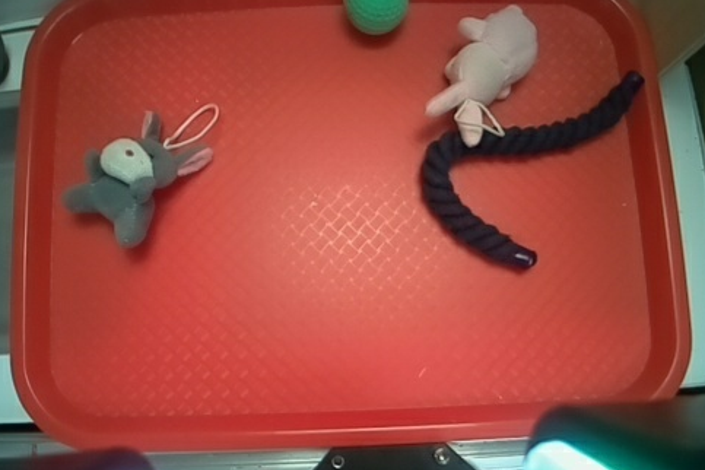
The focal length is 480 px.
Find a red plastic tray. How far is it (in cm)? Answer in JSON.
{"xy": [348, 387], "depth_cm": 29.2}
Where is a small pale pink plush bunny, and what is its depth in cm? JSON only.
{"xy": [491, 60], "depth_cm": 27.8}
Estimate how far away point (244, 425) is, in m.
0.283
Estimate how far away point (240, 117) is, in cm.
30.4
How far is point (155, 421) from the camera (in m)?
0.286
